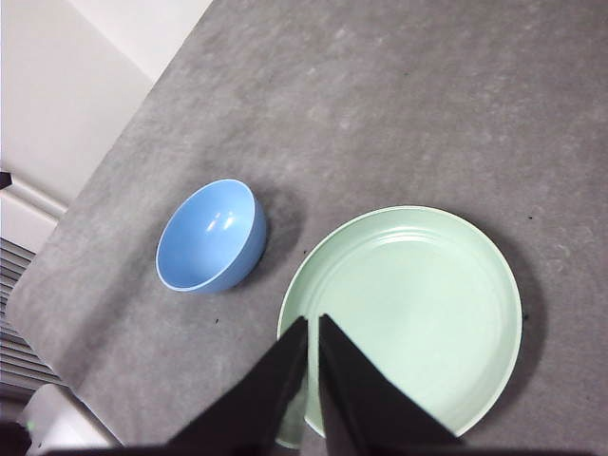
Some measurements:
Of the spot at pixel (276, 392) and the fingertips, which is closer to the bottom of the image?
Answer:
The spot at pixel (276, 392) is nearer the bottom of the image than the fingertips.
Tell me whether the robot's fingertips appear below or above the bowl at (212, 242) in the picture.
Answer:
The robot's fingertips appear below the bowl at (212, 242) in the picture.
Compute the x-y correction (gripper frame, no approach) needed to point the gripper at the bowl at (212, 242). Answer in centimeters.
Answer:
To line the gripper up with the bowl at (212, 242) in its own frame, it should move 11.9 cm to the left and 13.1 cm down.
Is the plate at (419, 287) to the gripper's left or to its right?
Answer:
Easy: right.
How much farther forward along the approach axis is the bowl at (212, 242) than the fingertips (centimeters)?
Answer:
36.6 cm forward.
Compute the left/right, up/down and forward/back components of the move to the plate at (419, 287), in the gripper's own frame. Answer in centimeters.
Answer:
Shift 9.1 cm to the right, 10.7 cm down and 21.5 cm forward.
